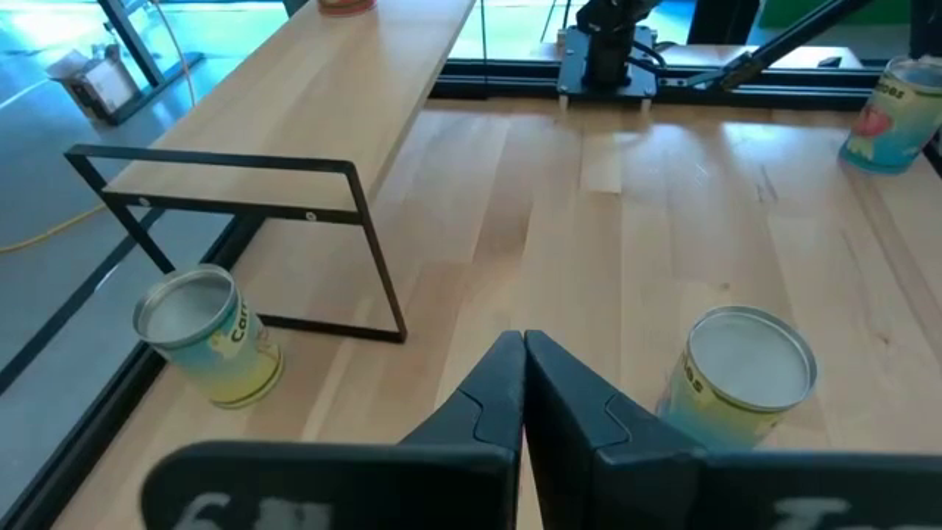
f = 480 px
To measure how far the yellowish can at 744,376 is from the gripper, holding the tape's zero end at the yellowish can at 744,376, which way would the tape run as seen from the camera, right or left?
Left.
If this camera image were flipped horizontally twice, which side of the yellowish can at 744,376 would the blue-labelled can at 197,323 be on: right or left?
Left.
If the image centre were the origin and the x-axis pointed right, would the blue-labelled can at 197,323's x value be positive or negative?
Negative.
